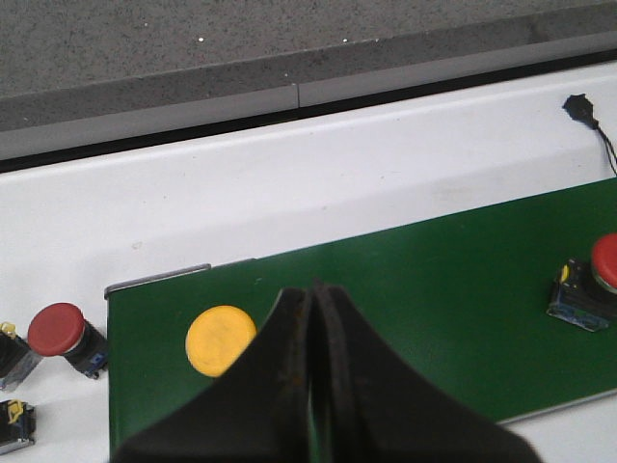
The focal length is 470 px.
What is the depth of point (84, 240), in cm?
44.5
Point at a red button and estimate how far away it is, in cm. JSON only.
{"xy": [56, 328], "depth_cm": 32.8}
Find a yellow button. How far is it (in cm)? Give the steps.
Location: (219, 335)
Opposite edges: (191, 364), (243, 311)
Size in the image = √((243 - 191)² + (364 - 311)²) = 74 px
Real size ≈ 4.1 cm
Distance = focal length · real size / size in the image = 470 · 4.1 / 74 = 26.0 cm
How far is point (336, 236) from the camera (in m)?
0.439
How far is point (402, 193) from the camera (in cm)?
46.1
